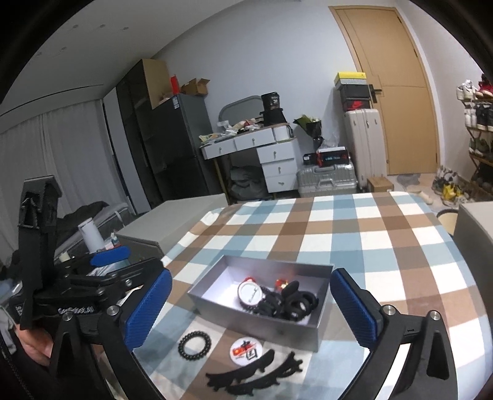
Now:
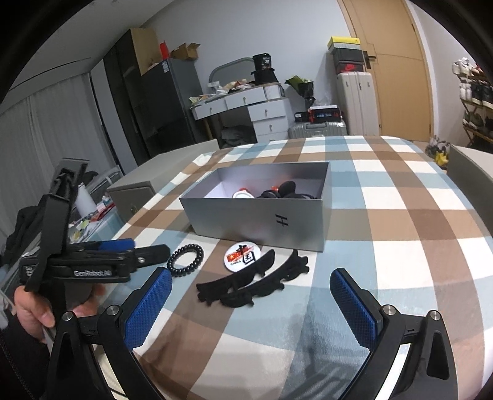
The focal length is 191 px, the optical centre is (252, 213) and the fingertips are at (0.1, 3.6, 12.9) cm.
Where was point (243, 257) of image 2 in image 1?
[247, 353]
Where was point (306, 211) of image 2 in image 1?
[303, 331]
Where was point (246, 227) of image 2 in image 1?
[250, 326]
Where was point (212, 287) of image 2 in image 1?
[219, 377]
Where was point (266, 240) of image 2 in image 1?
[267, 338]
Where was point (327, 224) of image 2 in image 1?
[324, 325]
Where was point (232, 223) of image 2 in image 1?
[237, 320]
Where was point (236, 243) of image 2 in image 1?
[241, 338]
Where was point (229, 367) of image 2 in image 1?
out of view
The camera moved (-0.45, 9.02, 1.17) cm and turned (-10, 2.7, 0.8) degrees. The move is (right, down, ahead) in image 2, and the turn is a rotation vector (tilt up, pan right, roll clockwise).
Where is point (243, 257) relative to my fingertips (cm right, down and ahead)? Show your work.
Same point in image 1: (247, 353)
Lens distortion: too large to triangulate
Depth: about 20.5 cm
Right of the camera = (x - centre x) * depth / focal length = (243 - 252) * 20.5 / 191 = -1.0 cm
Down from the camera = (y - centre y) * depth / focal length = (257 - 213) * 20.5 / 191 = 4.7 cm
Offset = (right, down, depth) - fingertips = (-1.0, 4.7, 20.5) - (0.1, 3.6, 12.9) = (-1.1, 1.1, 7.6) cm
Between the fingers? no
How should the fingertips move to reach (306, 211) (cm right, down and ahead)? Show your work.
Same point in image 1: (303, 331)
Lens distortion: too large to triangulate
Depth: about 16.8 cm
Right of the camera: about 5.0 cm
Down from the camera: about -0.2 cm
Offset = (right, down, depth) - fingertips = (5.0, -0.2, 16.8) - (0.1, 3.6, 12.9) = (4.9, -3.8, 3.9) cm
Between the fingers? no
